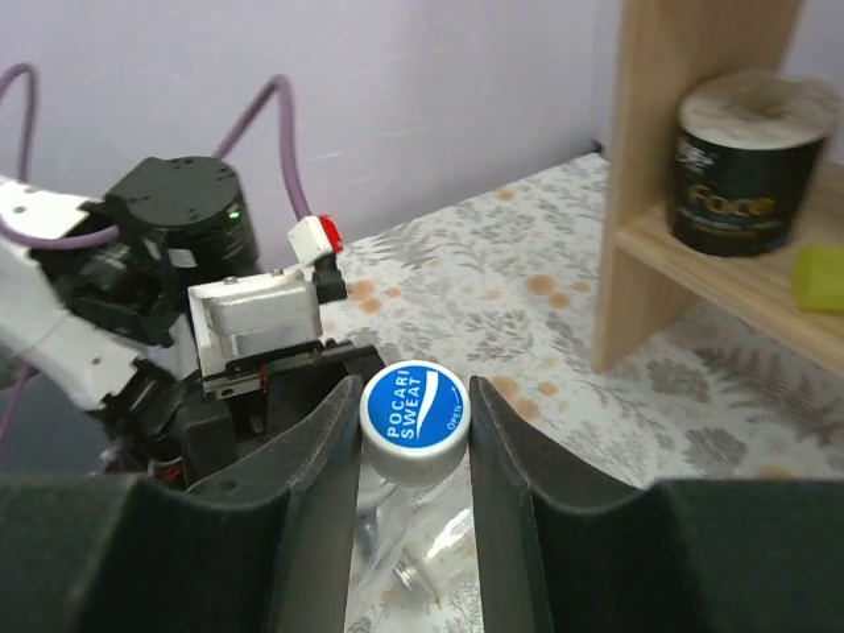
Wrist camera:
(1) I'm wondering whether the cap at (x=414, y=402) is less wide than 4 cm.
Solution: Yes
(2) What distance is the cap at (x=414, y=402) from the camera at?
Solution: Around 4.9 in
